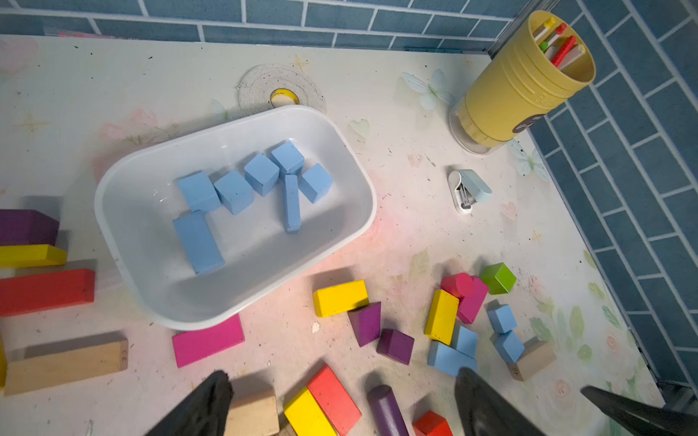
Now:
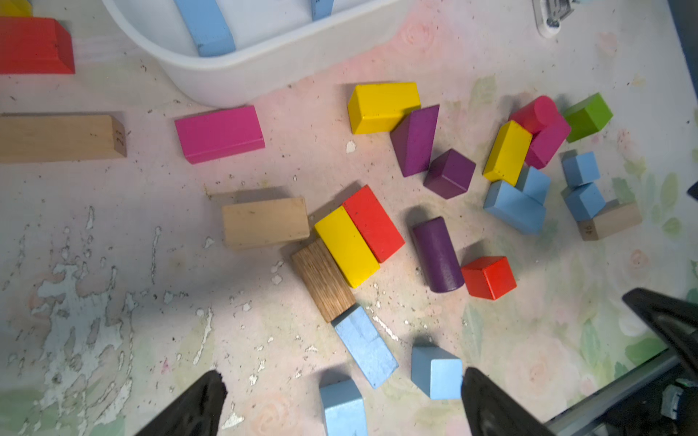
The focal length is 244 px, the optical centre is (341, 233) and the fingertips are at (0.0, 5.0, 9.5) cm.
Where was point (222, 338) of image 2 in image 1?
out of view
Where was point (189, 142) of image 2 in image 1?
[182, 352]
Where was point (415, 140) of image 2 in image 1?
[366, 325]
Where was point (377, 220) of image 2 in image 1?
[337, 397]
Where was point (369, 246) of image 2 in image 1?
[331, 424]
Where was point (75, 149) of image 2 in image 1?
[84, 375]
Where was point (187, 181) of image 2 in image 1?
[177, 382]
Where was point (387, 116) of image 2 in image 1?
[342, 310]
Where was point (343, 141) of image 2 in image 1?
[309, 324]
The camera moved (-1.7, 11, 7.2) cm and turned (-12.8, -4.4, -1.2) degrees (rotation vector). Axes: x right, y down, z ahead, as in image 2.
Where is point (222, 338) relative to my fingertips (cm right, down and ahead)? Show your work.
Same point in image 1: out of view, so can't triangulate
Depth ≈ 18.8 cm
Right of the camera ≈ -9.1 cm
Down from the camera ≈ 7.6 cm
From the fingertips = (right, down, depth) - fingertips = (-9.1, 7.6, 18.8) - (0.0, 5.0, 9.5) = (-9.1, 2.6, 9.3) cm
Between the fingers? no
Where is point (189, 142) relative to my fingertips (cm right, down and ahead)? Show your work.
Same point in image 1: (182, 352)
Lens distortion: small, but non-square pixels can throw off triangulation
Depth ≈ 18.1 cm
Right of the camera ≈ -11.2 cm
Down from the camera ≈ -6.3 cm
From the fingertips = (right, down, depth) - fingertips = (-11.2, -6.3, 18.1) - (0.0, 5.0, 9.5) = (-11.2, -11.3, 8.6) cm
Between the fingers? no
